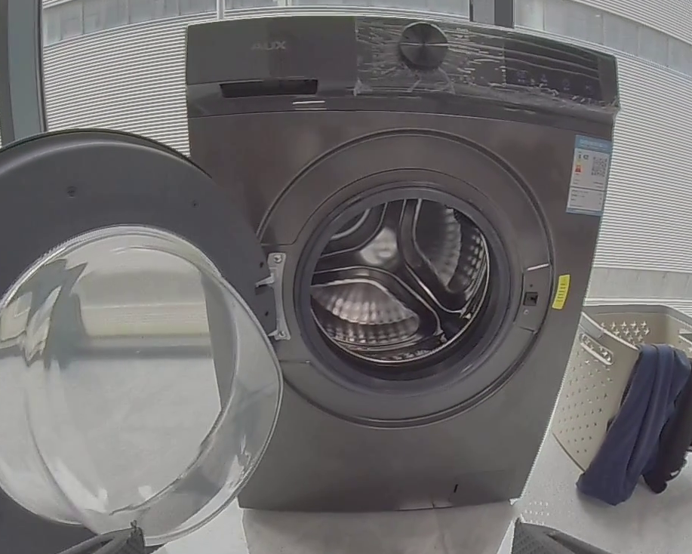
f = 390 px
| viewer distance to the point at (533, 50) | 46.0 cm |
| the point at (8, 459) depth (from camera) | 22.1 cm |
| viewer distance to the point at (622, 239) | 142.0 cm |
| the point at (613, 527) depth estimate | 62.8 cm |
